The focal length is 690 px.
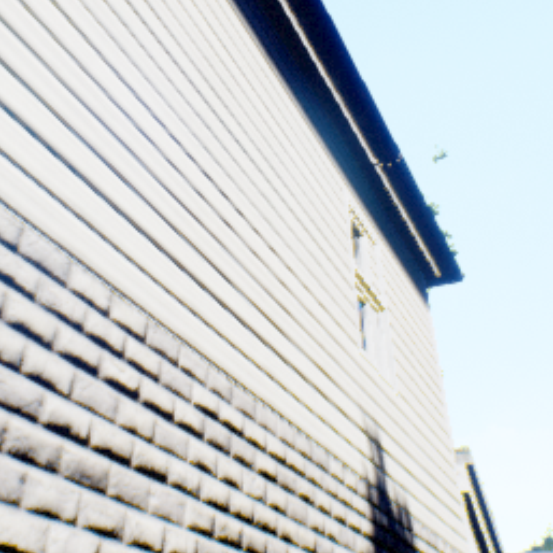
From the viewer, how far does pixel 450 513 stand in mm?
7363

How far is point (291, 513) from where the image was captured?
3874 millimetres

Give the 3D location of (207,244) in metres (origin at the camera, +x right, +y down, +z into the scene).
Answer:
(-0.37, -0.19, 3.58)

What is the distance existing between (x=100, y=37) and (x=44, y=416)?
167cm

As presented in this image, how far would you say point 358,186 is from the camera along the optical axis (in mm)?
7082

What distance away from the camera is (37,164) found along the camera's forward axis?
7.91 ft

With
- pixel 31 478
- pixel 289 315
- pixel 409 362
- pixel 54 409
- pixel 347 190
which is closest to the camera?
pixel 31 478

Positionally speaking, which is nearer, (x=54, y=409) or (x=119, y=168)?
(x=54, y=409)

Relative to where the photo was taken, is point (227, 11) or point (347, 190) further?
point (347, 190)

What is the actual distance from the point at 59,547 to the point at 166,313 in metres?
1.07

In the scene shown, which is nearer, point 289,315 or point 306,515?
point 306,515

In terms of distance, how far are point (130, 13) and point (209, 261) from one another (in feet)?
4.35

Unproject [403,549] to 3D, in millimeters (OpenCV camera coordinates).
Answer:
(894, 1904, 5592)

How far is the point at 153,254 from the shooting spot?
10.0ft

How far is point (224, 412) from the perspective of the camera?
340 centimetres

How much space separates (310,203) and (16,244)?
3.39 m

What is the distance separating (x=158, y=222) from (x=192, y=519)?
1.22m

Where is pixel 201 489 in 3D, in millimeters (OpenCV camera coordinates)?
(-327, 843, 3073)

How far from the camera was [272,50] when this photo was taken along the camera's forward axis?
17.7ft

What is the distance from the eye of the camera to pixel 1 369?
2112 millimetres

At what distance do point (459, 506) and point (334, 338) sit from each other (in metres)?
3.51

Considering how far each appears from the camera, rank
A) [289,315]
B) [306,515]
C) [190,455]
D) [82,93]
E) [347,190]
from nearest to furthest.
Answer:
[82,93] < [190,455] < [306,515] < [289,315] < [347,190]

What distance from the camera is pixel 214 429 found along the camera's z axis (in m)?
3.27
